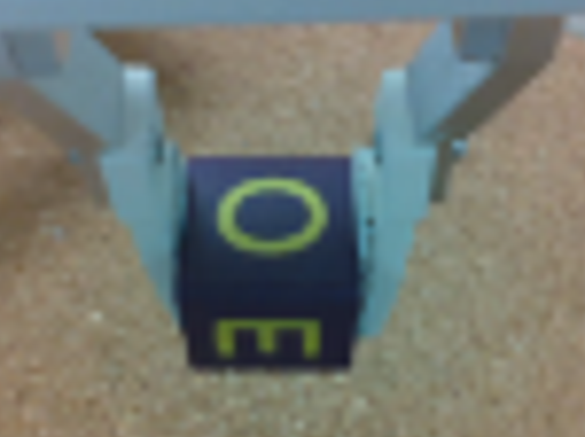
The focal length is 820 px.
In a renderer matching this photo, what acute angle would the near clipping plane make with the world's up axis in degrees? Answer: 46
